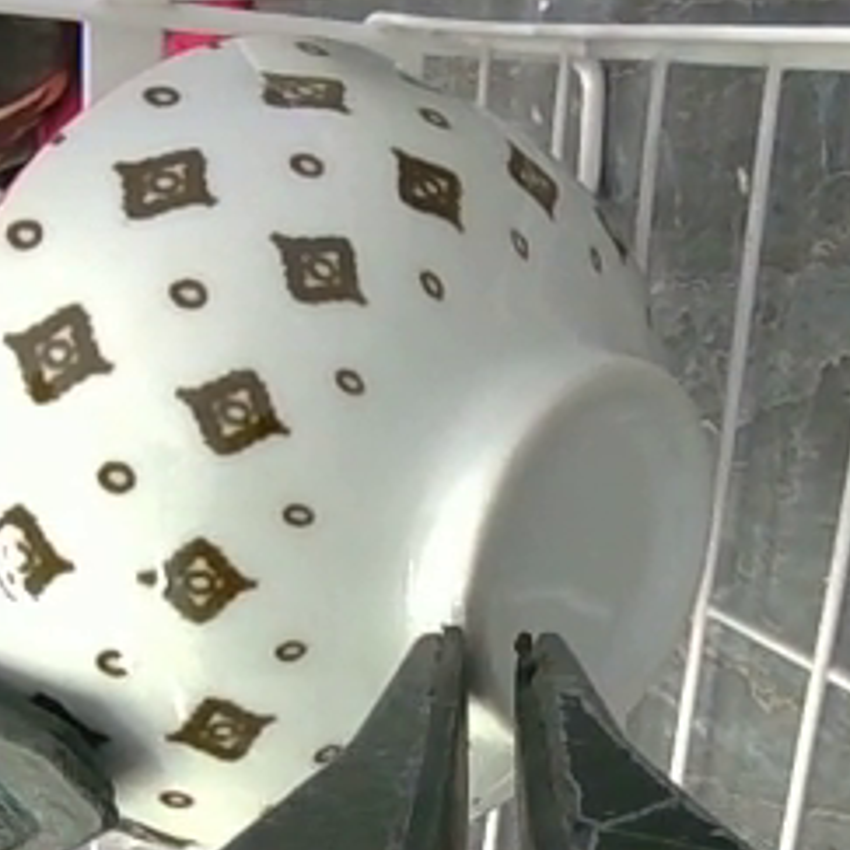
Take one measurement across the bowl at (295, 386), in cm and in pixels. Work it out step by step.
Actual size: about 8.9 cm
Opposite edges: (62, 713), (575, 182)
Apparent size = sqrt((575 - 62)^2 + (713 - 182)^2) = 738 px
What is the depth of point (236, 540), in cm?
14.5
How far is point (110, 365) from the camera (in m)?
0.145
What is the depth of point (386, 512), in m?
0.147
